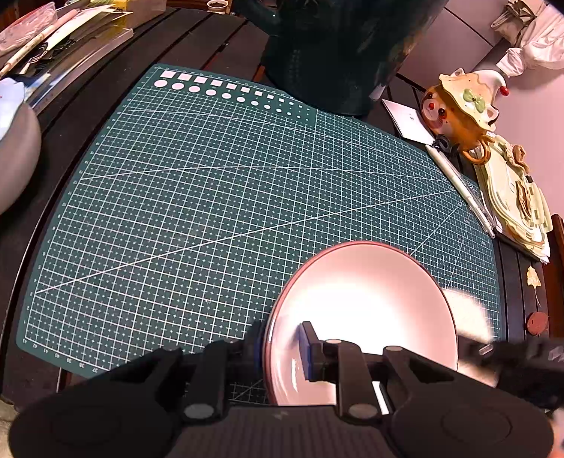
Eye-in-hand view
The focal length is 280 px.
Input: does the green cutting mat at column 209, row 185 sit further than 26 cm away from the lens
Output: No
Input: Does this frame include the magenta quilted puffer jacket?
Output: No
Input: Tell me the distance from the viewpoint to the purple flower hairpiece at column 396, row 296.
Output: This photo doesn't show any purple flower hairpiece.
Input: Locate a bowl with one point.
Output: column 362, row 308
